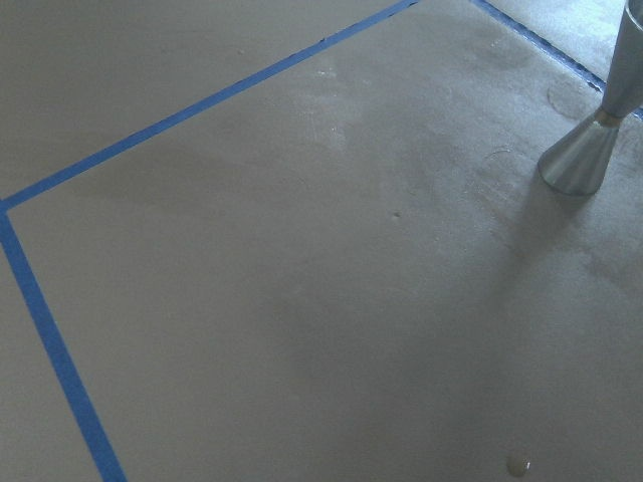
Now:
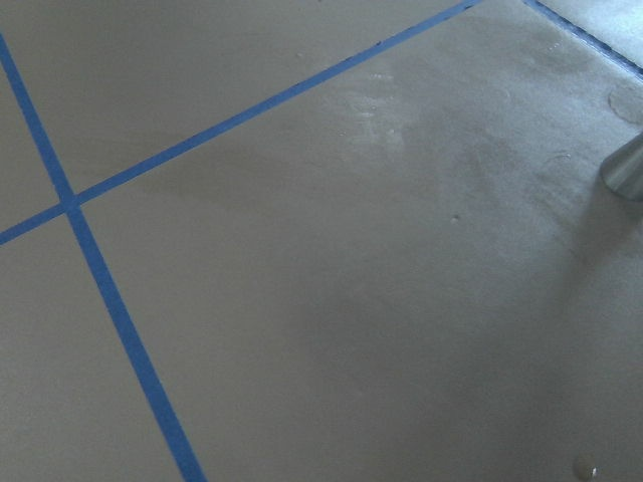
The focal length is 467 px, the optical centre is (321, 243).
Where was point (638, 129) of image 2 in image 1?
[575, 123]
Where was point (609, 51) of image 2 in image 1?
[549, 47]
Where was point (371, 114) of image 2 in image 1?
[313, 112]
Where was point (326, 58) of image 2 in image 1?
[268, 55]
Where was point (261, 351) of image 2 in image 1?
[196, 358]
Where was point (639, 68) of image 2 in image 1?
[577, 64]
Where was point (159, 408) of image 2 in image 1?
[87, 420]
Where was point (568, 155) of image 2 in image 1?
[507, 150]
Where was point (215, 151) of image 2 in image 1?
[152, 151]
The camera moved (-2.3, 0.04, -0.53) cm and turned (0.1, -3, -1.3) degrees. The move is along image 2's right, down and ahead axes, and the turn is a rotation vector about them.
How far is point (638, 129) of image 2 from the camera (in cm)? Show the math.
In image 1: (575, 123)
Lens distortion: small
Without the rotation = (575, 123) rotated by (-0.1, 3, 1.3) degrees = (610, 126)
Disparity in x = 610 − 638 = -28 px
Pixels from centre = 610 − 321 = 289 px
Depth = (focal length × move right − pixels from centre × move ahead) ÷ disparity = (467 × (-2.3) − 289 × (-0.53)) ÷ (-28) = (-1074.1 − (-153.17)) ÷ (-28) = -920.93 ÷ (-28) = 32.9 cm
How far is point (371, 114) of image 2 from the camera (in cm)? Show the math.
In image 1: (313, 112)
Lens distortion: small
Without the rotation = (313, 112) rotated by (-0.1, 3, 1.3) degrees = (340, 113)
Disparity in x = 340 − 371 = -31 px
Pixels from centre = 340 − 321 = 19 px
Depth = (focal length × move right − pixels from centre × move ahead) ÷ disparity = (467 × (-2.3) − 19 × (-0.53)) ÷ (-31) = (-1074.1 − (-10.07)) ÷ (-31) = -1064.03 ÷ (-31) = 34.3 cm
